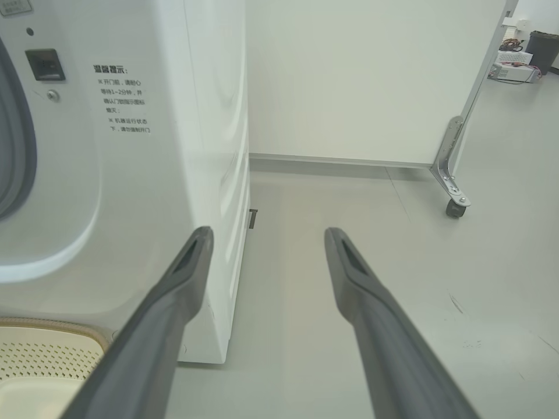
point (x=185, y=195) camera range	23.8cm
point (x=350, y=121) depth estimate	83.6cm
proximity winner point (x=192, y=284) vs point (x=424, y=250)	point (x=192, y=284)
